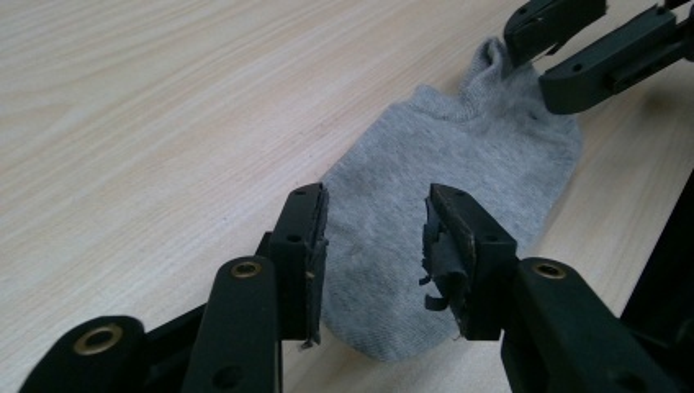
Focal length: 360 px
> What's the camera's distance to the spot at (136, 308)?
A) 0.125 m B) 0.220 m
A)
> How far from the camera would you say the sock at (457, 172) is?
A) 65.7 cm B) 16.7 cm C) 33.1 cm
B)
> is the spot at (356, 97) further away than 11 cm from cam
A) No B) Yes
B)
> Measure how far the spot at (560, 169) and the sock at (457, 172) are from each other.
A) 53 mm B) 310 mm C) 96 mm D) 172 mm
A)
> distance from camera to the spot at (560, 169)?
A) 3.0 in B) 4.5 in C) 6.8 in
C)
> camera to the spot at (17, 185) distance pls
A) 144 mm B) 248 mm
A)
